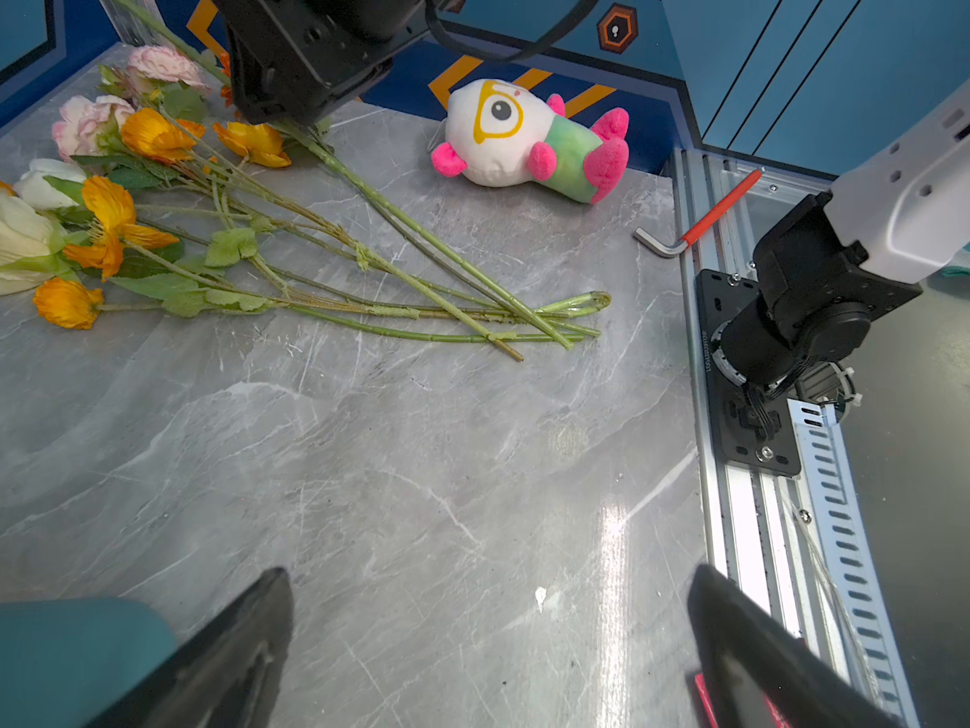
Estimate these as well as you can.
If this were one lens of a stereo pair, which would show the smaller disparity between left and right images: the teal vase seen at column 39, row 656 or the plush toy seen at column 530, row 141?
The plush toy.
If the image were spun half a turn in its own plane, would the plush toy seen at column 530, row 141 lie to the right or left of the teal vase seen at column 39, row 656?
Left.
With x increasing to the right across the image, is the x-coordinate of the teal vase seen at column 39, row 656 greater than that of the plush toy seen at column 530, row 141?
No.
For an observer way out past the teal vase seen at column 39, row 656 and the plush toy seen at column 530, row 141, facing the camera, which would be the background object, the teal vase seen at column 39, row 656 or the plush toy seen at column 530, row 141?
The teal vase.
